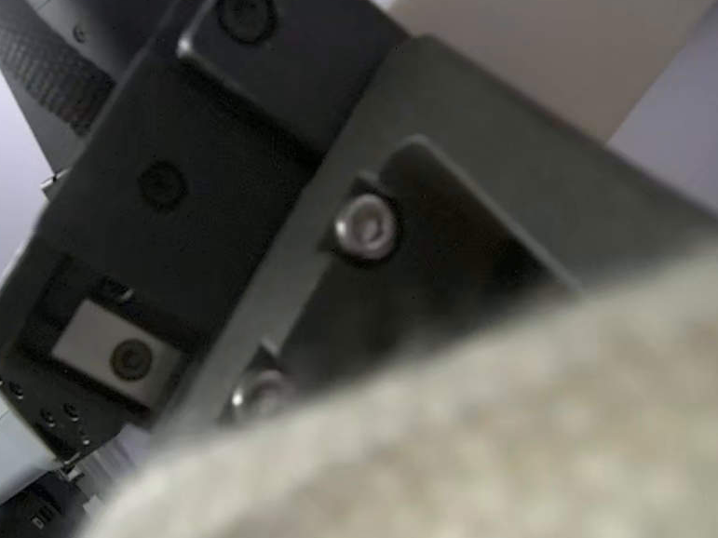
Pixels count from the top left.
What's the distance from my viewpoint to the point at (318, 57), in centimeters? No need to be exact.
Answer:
Its depth is about 8 centimeters.
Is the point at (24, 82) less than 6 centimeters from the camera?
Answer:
no
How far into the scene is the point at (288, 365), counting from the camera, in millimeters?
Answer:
Roughly 71 millimeters from the viewpoint.
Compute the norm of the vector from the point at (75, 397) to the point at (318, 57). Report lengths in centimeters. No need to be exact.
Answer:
~6 centimeters
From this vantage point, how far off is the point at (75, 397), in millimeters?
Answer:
That's 94 millimeters.
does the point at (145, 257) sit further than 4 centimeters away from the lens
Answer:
yes
